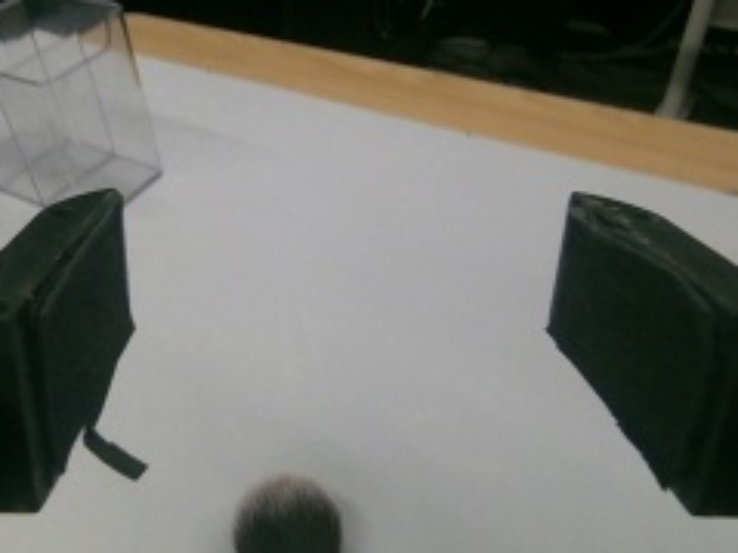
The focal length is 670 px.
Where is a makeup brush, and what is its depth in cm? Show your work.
Position in the image: (288, 517)
Endpoints: (233, 534), (341, 534)
Size in pixels = 341 - 233 = 108 px
Actual size ≈ 3.2 cm
Distance from the camera = focal length · actual size / size in pixels = 670 · 3.2 / 108 = 19.9 cm
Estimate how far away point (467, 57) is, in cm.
191.4
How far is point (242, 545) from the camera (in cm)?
19.9
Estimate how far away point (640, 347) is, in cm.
8.2
